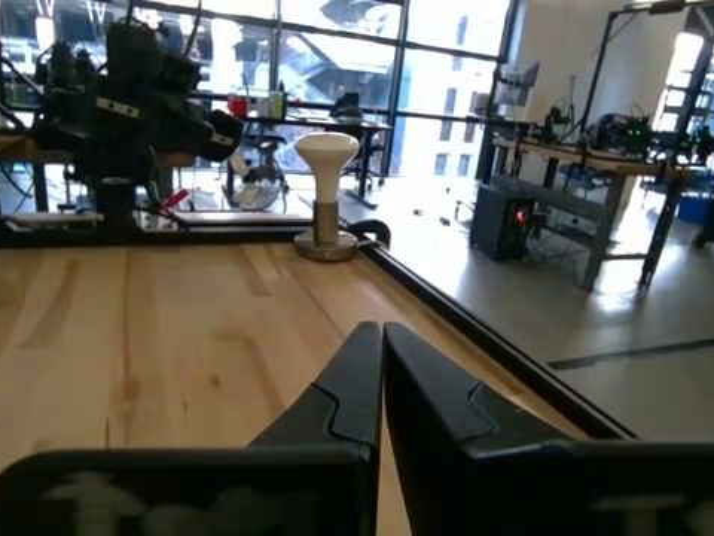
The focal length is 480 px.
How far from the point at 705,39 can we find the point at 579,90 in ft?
2.958

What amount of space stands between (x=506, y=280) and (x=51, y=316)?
2.989m

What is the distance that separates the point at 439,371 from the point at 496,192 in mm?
3664

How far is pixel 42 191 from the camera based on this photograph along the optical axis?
2.223 meters

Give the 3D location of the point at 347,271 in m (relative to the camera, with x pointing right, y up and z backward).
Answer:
(-0.014, -0.005, -0.684)

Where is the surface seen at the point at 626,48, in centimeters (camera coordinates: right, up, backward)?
(205.6, 167.2, -369.0)

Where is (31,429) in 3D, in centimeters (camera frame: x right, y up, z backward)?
(-22.5, -11.2, -32.6)

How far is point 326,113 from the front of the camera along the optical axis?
475.2cm

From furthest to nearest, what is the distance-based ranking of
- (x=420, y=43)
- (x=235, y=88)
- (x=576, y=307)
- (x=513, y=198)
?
(x=420, y=43) > (x=235, y=88) > (x=513, y=198) > (x=576, y=307)

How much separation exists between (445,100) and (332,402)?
5.512m

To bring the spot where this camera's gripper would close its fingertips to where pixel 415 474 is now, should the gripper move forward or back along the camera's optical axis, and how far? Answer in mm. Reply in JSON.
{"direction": "back", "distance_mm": 29}

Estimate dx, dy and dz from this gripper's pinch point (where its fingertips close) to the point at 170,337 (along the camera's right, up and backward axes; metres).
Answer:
(-0.189, -0.050, -0.354)

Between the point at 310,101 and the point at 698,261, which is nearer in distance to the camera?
the point at 698,261

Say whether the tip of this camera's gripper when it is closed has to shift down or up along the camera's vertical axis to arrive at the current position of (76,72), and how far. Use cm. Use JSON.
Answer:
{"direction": "up", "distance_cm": 30.8}

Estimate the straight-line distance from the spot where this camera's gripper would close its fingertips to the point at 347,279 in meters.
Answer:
0.550

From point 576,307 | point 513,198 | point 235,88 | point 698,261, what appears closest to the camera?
point 576,307

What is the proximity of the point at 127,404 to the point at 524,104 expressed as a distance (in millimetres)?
3931

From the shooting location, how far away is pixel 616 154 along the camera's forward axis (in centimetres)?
322.4

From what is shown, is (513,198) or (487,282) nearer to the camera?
(487,282)

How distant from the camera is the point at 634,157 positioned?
3.140m

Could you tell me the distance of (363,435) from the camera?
2.38 inches

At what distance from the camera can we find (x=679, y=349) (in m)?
2.491

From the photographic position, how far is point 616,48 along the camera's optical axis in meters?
3.690

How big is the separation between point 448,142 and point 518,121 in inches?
58.80

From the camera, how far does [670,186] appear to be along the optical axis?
3153 millimetres

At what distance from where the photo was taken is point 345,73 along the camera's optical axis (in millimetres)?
4793

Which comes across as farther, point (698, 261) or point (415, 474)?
point (698, 261)
